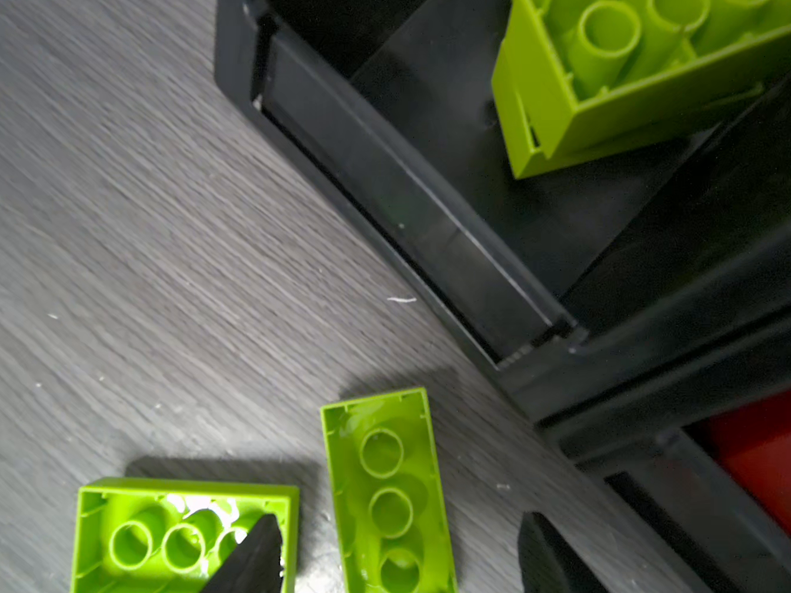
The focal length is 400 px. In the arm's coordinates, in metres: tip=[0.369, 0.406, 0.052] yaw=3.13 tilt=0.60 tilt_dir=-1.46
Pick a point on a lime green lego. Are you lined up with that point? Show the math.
Lime green lego: at (394, 542)
Spot straight below the gripper: (405, 501)
Error right in the image: about -0.003 m
Error up in the image: about -0.011 m
Image right, in the arm's axes = (cos(yaw), sin(yaw)) = (cos(3.13), sin(3.13)) = (-1.000, 0.012)
Image up, in the arm's axes = (-sin(yaw), cos(yaw)) = (-0.012, -1.000)
Move = error right * image right + error up * image up = -0.003 * (-1.000, 0.012) + (-0.011) * (-0.012, -1.000) = (0.003, 0.011) m
Goal = tip + move = (0.369, 0.406) + (0.003, 0.011) = (0.372, 0.417) m
Length of the move = sqrt(0.003^2 + 0.011^2) = 0.011 m
Lined up (within 0.02 m)? 0.011 < 0.02, so yes
